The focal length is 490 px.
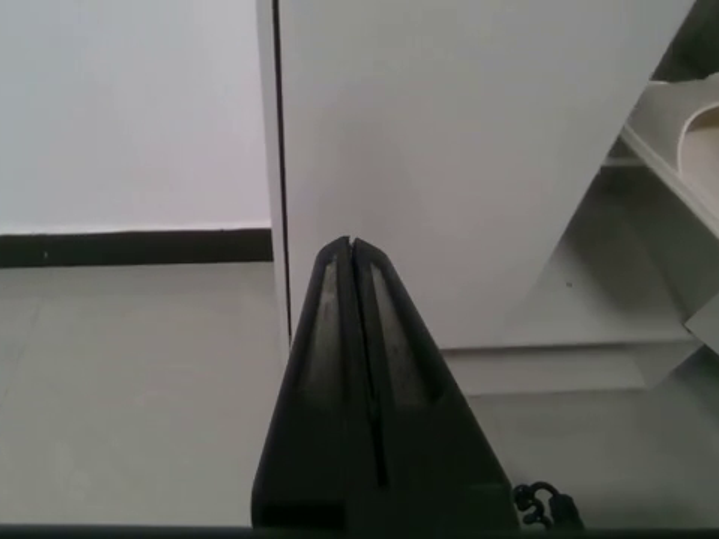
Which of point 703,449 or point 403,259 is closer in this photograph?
point 403,259

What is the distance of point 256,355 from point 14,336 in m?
0.38

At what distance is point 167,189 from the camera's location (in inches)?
27.95

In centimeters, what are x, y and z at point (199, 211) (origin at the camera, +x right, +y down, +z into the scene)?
(-25.3, -9.1, 74.6)

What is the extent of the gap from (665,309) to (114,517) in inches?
28.83

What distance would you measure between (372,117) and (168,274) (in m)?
0.56

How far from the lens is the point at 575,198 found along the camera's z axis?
0.45 meters

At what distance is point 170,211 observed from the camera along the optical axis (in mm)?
738

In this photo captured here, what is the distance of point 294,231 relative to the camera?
42.6 cm

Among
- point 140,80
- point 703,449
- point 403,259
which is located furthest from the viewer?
point 703,449

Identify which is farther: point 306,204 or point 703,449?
point 703,449

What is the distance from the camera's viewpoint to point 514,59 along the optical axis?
13.50 inches

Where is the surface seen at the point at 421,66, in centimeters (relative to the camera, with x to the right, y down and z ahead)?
(4.1, -13.8, 33.6)

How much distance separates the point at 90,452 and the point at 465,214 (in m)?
0.56

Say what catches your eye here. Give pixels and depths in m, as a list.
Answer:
- floor (59, 391): 0.653 m

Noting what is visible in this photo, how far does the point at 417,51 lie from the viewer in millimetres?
328

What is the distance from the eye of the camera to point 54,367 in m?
0.67

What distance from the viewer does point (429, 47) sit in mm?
327
